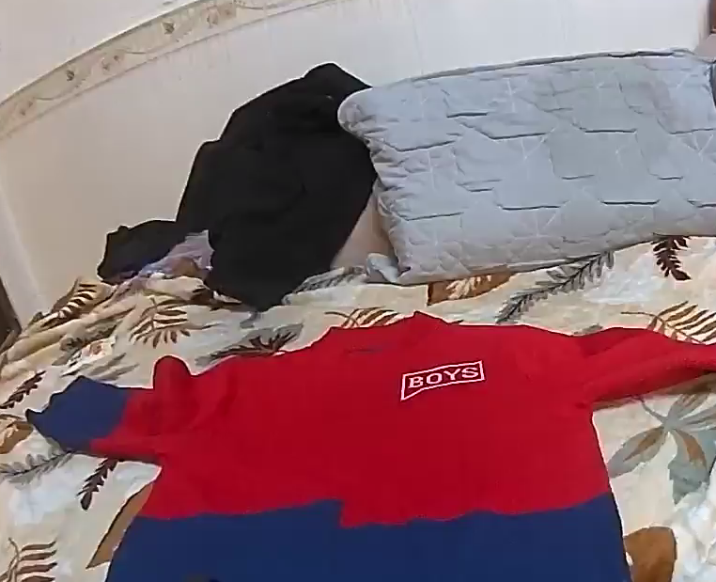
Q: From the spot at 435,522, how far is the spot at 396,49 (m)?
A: 1.024
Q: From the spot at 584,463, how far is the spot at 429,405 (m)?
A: 0.173
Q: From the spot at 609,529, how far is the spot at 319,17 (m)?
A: 1.139
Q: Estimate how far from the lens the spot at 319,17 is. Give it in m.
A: 1.149
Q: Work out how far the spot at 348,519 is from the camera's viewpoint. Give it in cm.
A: 40.9
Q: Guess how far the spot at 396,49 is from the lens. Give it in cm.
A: 115.0
